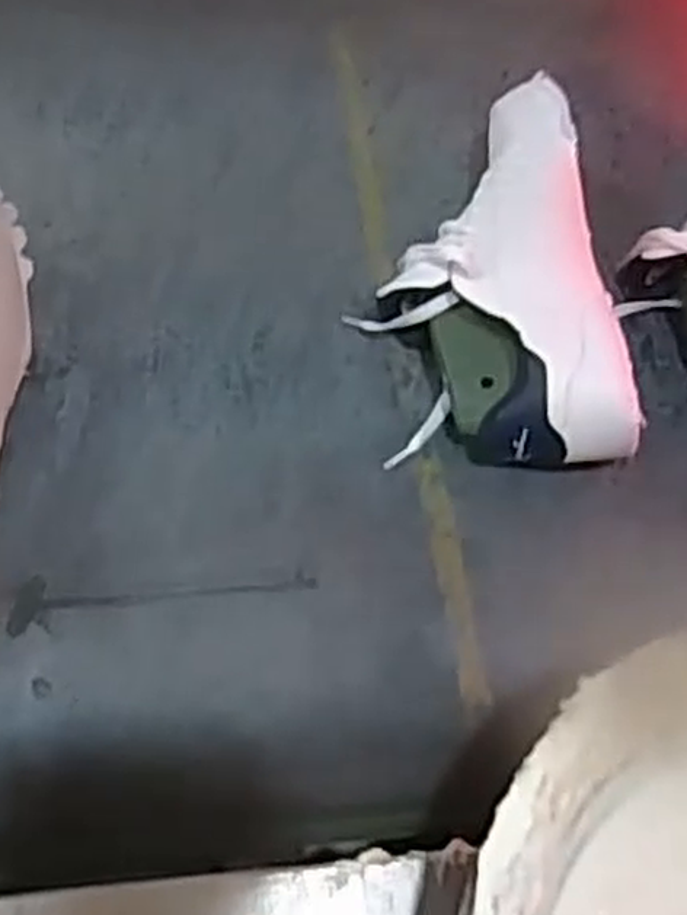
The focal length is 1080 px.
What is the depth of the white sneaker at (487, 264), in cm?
67.9
